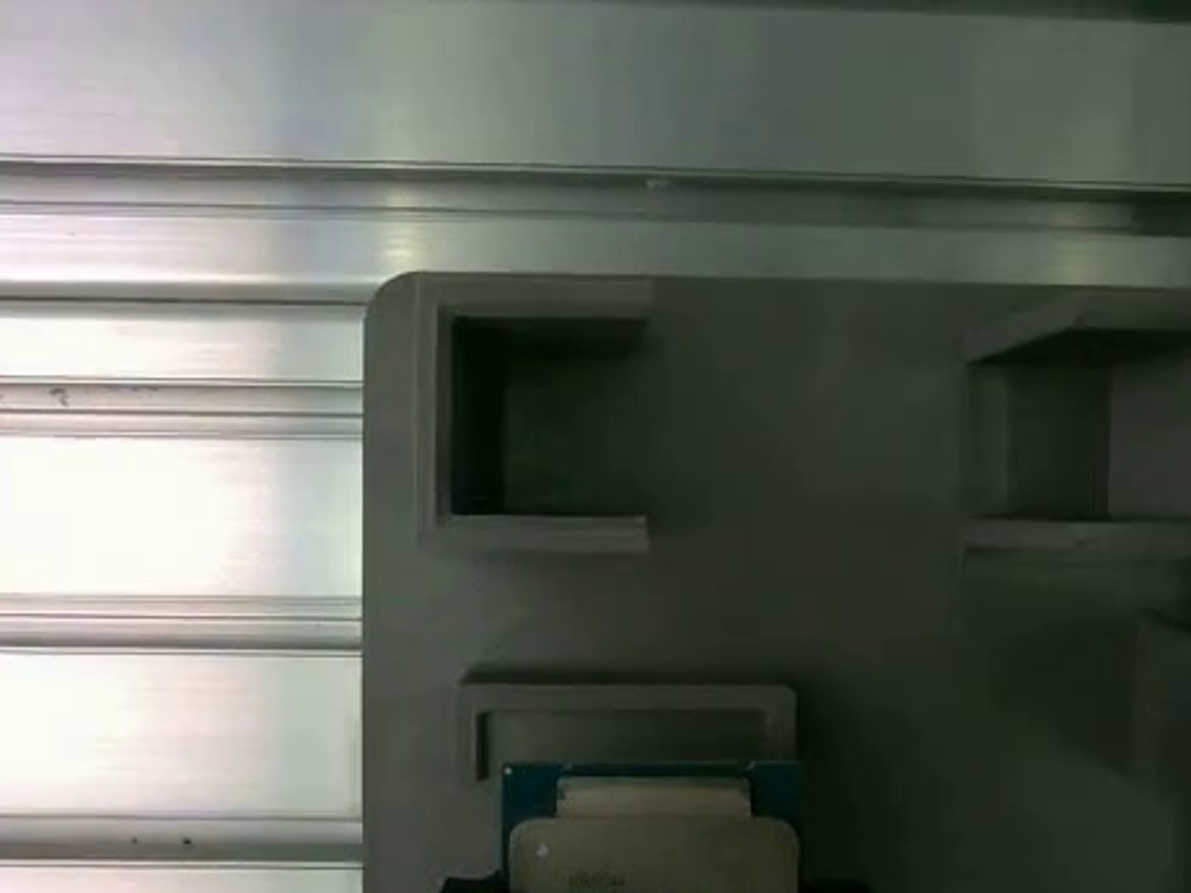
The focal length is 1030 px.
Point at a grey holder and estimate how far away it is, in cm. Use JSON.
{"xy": [1130, 410], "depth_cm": 17.6}
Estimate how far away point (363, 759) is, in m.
0.18
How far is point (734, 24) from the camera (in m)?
0.18
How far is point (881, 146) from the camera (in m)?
0.19
